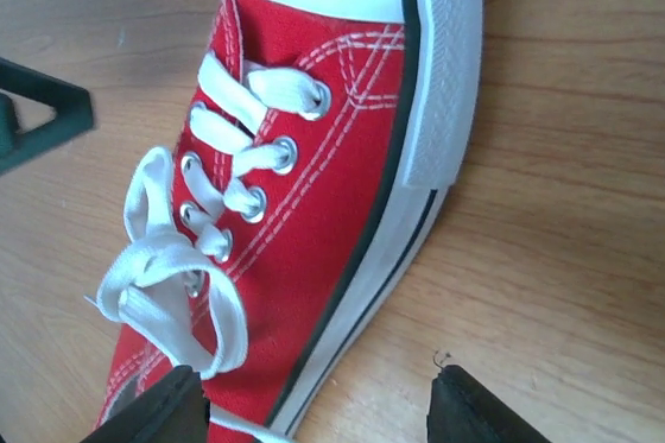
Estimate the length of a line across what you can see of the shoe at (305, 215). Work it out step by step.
Real size ≈ 8.8 cm
Edge pixels: (139, 164), (416, 249)
Apparent size = √((416 − 139)² + (249 − 164)²) = 290 px
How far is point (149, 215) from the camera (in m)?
0.140
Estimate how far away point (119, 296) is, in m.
0.131
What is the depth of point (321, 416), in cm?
17.1
